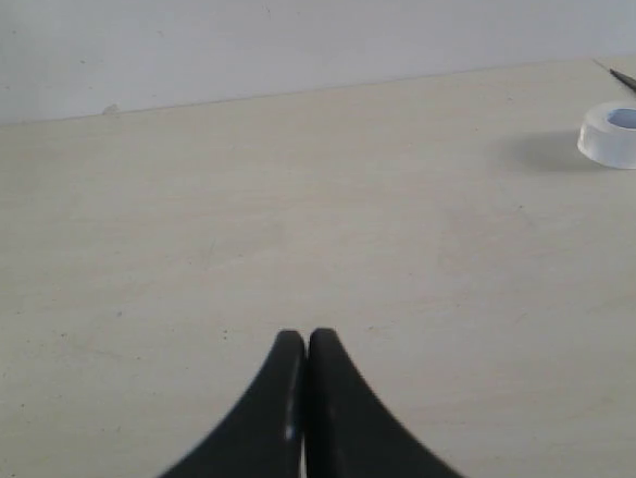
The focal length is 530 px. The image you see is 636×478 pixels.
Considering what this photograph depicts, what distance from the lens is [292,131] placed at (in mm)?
606

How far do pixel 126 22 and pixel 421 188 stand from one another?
15.97 inches

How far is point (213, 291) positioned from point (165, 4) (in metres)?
0.392

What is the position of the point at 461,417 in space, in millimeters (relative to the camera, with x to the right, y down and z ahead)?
(77, 96, 294)

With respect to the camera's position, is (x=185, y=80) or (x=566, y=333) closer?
(x=566, y=333)

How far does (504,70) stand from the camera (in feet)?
2.300

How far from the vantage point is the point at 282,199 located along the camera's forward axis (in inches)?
19.29

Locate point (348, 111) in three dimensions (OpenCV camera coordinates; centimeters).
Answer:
(3.6, -15.2, 63.8)

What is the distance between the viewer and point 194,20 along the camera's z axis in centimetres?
62.8

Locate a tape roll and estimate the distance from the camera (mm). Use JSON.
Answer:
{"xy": [623, 134], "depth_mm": 476}

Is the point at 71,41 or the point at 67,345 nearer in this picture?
the point at 67,345

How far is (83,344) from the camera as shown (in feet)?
1.188

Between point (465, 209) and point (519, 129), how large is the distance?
16.7cm

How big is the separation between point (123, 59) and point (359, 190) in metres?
0.364

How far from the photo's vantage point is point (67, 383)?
0.336 metres

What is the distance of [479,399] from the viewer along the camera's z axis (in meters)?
0.302

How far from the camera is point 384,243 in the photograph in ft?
1.389

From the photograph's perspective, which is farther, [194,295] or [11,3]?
[11,3]
